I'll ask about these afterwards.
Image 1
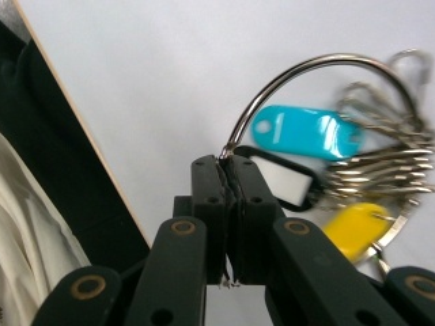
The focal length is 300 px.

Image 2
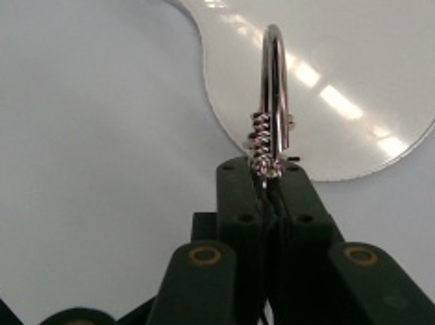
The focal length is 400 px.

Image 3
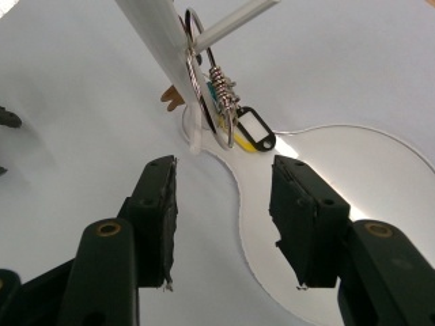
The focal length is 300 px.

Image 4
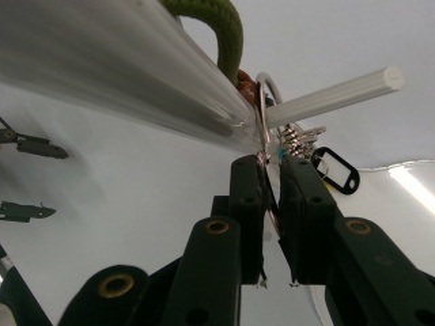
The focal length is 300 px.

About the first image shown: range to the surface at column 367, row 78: 13 cm.
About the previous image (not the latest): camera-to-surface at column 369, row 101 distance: 27 cm.
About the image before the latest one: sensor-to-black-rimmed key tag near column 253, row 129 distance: 27 cm.
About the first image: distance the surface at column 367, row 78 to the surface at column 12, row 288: 28 cm.
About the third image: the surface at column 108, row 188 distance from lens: 30 cm.
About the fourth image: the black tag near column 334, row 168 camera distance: 22 cm.
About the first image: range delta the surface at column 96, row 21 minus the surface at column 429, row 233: 3 cm.
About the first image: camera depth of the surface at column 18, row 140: 26 cm.
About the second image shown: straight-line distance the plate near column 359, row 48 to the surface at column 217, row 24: 10 cm.
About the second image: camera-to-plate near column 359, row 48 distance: 27 cm.
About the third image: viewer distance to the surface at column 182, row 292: 27 cm.
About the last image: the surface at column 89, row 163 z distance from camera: 31 cm.
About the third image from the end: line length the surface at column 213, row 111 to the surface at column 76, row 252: 15 cm.
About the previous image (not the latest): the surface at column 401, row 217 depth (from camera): 25 cm.
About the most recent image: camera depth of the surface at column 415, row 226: 20 cm.
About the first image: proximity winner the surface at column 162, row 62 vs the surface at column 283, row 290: The surface at column 283, row 290.
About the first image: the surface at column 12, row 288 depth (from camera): 22 cm.
